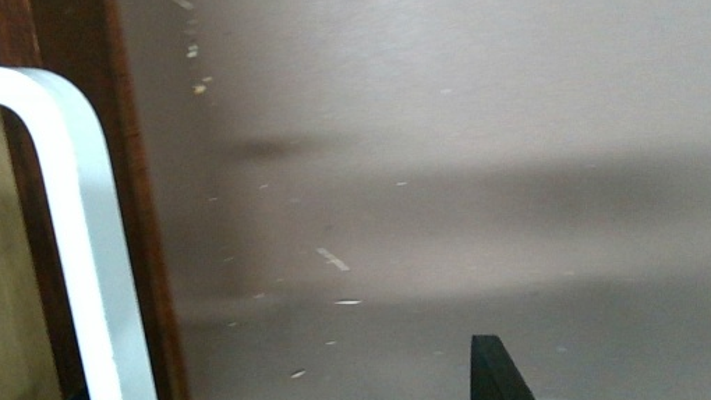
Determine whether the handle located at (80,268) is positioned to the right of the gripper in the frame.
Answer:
no
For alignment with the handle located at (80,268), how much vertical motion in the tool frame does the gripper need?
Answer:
up by 42 millimetres
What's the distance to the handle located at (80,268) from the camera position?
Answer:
109 millimetres
